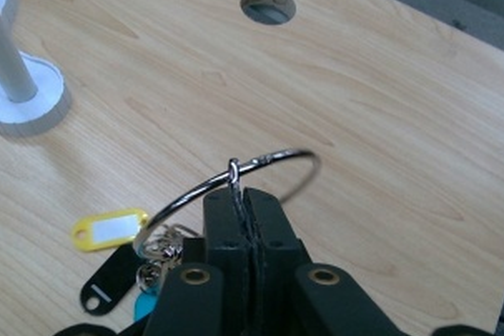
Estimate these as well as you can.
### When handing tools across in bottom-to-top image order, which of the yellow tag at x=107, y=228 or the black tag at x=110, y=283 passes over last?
the yellow tag

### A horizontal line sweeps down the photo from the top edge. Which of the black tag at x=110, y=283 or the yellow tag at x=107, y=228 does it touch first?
the yellow tag

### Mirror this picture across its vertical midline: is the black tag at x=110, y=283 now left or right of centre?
right

